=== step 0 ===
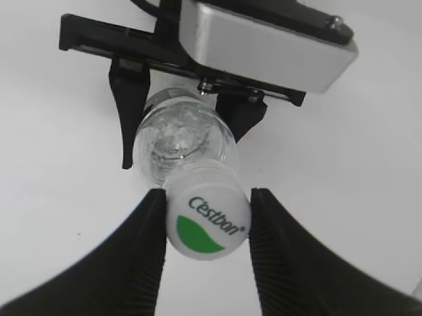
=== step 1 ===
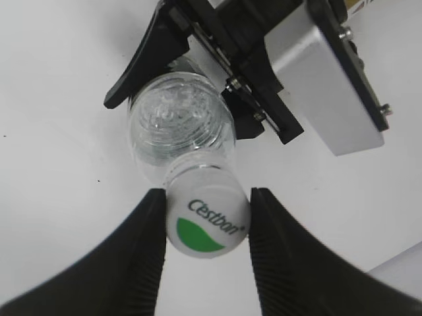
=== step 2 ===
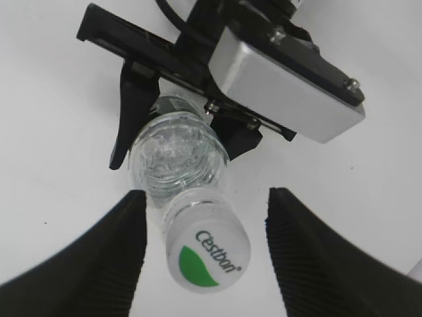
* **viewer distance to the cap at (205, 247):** 0.125 m
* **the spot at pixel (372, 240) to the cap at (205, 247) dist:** 0.375 m
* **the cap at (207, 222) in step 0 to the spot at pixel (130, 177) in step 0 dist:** 0.204 m
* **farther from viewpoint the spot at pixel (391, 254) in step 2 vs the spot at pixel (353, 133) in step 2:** the spot at pixel (391, 254) in step 2
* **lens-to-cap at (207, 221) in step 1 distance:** 0.120 m
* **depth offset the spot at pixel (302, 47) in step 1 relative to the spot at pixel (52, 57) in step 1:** -0.130 m
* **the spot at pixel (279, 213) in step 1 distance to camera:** 0.098 m
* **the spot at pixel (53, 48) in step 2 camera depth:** 0.259 m
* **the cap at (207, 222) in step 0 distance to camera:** 0.117 m
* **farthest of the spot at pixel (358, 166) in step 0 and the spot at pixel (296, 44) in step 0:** the spot at pixel (358, 166) in step 0
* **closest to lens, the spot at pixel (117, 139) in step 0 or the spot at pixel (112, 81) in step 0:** the spot at pixel (112, 81) in step 0
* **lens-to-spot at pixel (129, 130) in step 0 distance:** 0.218 m
